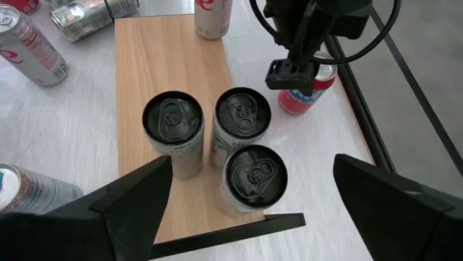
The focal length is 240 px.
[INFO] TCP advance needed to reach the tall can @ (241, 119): 0.115 m.
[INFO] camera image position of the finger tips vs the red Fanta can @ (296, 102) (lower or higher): Lower.
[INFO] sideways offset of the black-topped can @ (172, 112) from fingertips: 0.065 m left.
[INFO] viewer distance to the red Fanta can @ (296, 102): 0.406 m.
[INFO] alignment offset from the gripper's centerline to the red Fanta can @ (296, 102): 0.103 m right and 0.042 m down.
